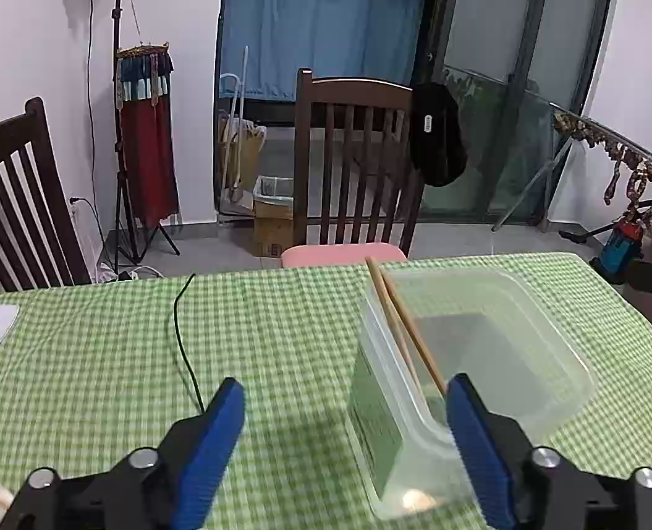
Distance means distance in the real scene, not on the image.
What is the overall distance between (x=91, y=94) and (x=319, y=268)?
4.310 ft

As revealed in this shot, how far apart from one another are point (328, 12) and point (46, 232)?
8.665 ft

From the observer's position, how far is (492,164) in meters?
2.24

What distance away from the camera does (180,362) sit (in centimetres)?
40.5

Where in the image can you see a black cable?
(180, 346)

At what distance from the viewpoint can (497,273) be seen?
30.6 cm

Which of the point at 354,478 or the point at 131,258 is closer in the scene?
the point at 354,478

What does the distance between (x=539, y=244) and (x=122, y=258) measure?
2617mm

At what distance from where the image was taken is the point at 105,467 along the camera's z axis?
0.28 meters

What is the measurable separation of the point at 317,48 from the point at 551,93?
1.75 metres

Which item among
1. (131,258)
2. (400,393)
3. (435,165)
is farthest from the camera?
(131,258)

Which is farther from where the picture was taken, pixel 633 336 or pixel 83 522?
pixel 633 336

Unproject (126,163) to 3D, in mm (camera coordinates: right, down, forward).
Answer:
(-819, -424, 1368)

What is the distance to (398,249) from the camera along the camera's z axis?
3.715 feet

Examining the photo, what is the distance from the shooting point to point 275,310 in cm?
49.5

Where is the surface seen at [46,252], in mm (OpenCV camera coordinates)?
(-630, -39, 686)

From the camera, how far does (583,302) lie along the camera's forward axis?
1.915ft

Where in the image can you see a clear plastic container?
(375,417)

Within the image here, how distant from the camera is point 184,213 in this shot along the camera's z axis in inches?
71.77
